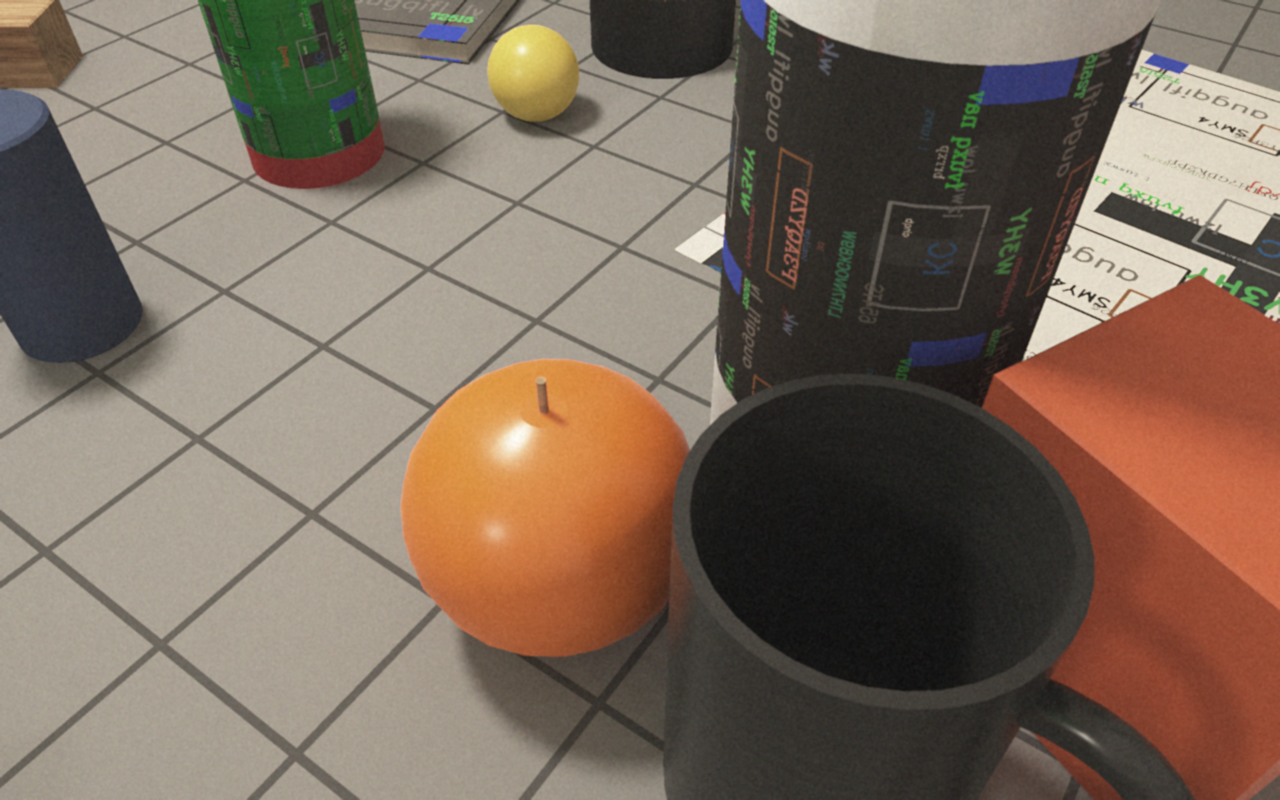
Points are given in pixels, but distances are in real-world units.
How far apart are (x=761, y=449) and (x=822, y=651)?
90mm

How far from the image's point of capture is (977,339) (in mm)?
237

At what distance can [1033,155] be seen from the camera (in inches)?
7.87

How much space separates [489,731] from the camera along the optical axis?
0.836 feet

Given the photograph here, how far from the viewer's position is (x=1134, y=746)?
0.157 m

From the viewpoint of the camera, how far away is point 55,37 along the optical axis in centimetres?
49.0

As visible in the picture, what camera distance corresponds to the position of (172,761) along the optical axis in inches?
9.82

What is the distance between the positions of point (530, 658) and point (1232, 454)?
177 mm

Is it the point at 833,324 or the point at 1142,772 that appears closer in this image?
the point at 1142,772

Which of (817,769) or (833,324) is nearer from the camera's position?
(817,769)

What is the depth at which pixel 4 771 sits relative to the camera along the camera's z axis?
0.812ft

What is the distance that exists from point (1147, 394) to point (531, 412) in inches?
5.41

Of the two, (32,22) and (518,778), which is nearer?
(518,778)

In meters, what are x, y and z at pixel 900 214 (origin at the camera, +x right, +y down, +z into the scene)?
(0.056, -0.040, 0.209)

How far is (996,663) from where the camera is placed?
206 mm

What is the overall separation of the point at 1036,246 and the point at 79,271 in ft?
0.991

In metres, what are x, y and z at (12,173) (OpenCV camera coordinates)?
(-0.194, -0.070, 0.302)

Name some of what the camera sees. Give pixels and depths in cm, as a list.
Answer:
- ball [533, 73]: 43.8 cm
